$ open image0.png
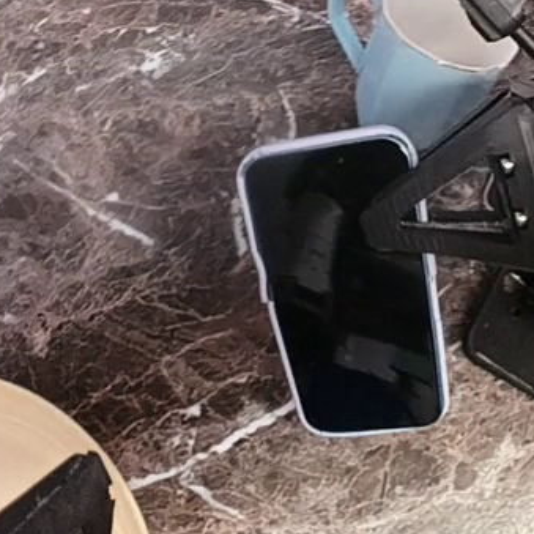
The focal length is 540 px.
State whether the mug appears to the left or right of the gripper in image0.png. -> Right.
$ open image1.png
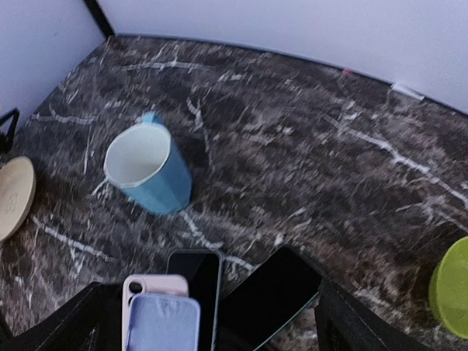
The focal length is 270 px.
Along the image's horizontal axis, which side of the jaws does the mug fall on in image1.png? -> Left.
